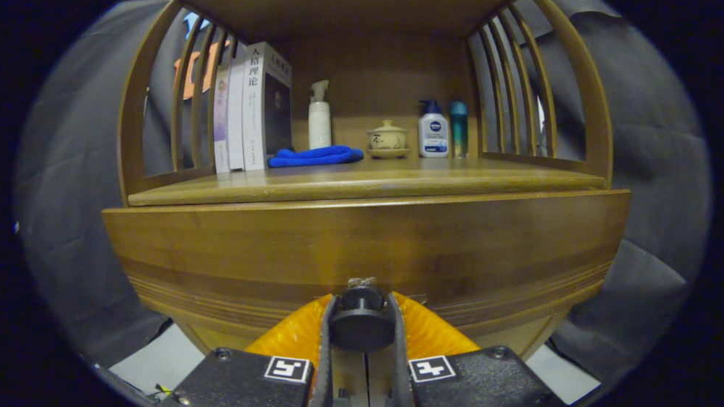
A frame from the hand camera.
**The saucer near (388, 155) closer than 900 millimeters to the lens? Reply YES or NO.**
YES

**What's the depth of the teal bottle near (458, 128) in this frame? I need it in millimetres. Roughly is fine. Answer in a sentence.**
The distance from the camera to the teal bottle near (458, 128) is 456 millimeters.

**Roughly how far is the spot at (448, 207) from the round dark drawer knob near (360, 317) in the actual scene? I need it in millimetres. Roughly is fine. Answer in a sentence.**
The distance separating the spot at (448, 207) and the round dark drawer knob near (360, 317) is roughly 96 millimeters.

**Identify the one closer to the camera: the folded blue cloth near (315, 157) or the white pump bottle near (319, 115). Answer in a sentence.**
The folded blue cloth near (315, 157) and the white pump bottle near (319, 115) differ in depth, and the closer of them is the folded blue cloth.

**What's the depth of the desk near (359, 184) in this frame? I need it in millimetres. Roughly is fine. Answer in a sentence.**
The camera sees the desk near (359, 184) at a depth of 165 millimeters.

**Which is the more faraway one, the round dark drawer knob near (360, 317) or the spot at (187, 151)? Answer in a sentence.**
Ranking the round dark drawer knob near (360, 317) and the spot at (187, 151) by depth, the farther comes out as the spot at (187, 151).

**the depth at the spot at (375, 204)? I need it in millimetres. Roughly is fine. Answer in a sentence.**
The camera depth at the spot at (375, 204) is 151 millimeters.

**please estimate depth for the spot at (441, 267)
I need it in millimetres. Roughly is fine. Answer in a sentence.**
The spot at (441, 267) lies at roughly 160 millimeters from the camera.

